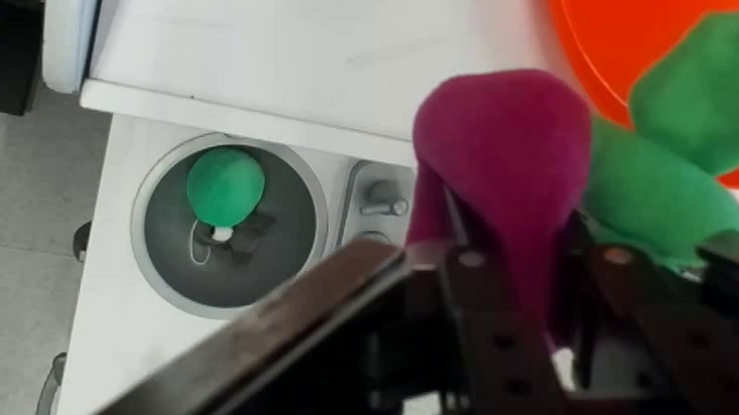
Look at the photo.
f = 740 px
larger camera distance the toy sink at [227, 290] or pixel [505, 348] = toy sink at [227, 290]
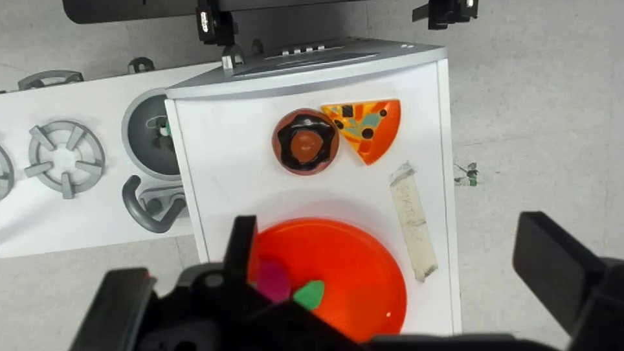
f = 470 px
larger camera distance the orange-edged pizza slice at [370, 127] or pixel [519, 0] = pixel [519, 0]
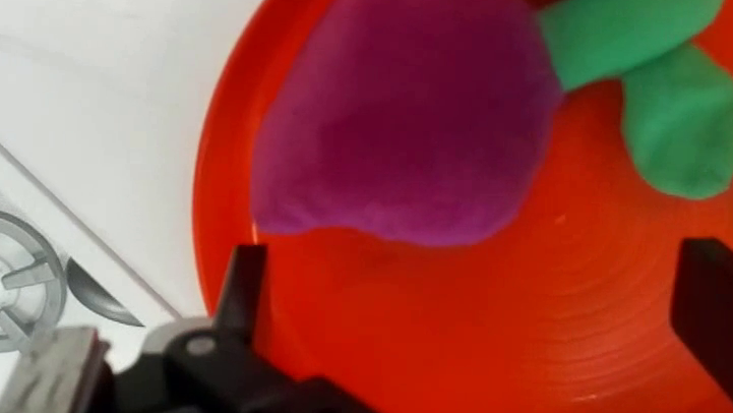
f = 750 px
larger camera distance pixel [2, 343] or the plush at [408, 111] = pixel [2, 343]
